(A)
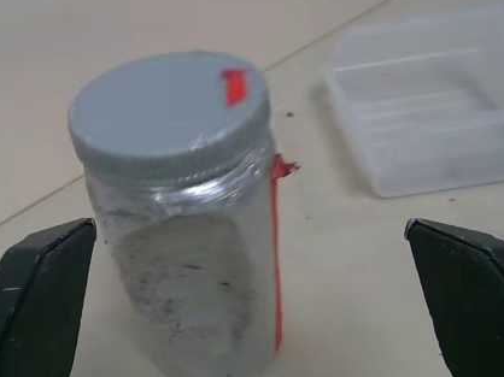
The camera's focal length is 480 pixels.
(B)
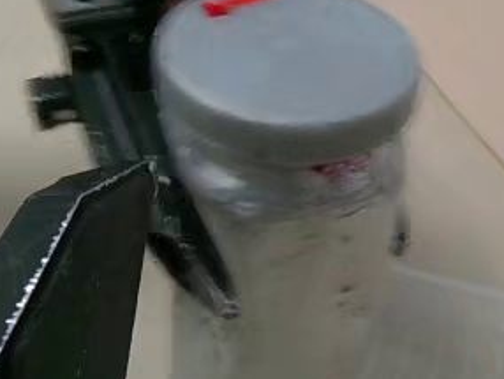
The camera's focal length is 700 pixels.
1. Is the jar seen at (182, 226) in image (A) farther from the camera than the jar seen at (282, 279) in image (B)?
No.
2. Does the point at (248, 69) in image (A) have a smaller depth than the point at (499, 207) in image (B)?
Yes.
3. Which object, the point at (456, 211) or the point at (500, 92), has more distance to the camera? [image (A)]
The point at (500, 92).
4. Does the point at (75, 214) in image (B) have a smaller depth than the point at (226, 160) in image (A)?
Yes.
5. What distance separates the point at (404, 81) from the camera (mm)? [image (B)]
118 millimetres.
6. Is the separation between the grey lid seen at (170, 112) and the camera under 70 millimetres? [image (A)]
No.
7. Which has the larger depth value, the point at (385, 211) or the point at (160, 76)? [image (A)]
The point at (385, 211).
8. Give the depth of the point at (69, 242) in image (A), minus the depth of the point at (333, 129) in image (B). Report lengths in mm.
-24 millimetres.
